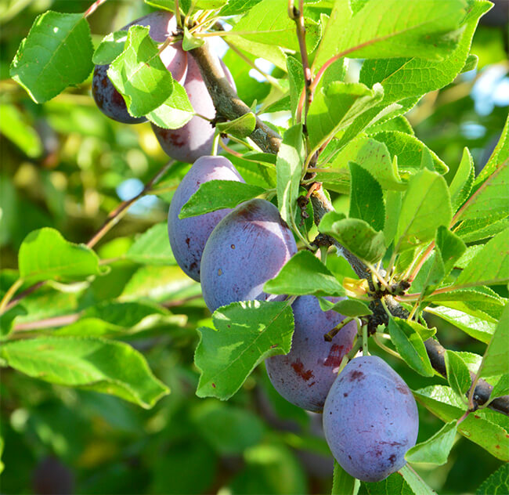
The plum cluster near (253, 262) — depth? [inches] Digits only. 14.6
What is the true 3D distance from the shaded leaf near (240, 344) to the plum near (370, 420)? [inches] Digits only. 2.2
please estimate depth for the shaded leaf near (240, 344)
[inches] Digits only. 14.4
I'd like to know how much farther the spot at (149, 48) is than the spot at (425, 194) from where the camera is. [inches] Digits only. 2.1
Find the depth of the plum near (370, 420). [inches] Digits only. 13.9
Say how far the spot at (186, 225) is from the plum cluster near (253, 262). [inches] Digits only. 1.8
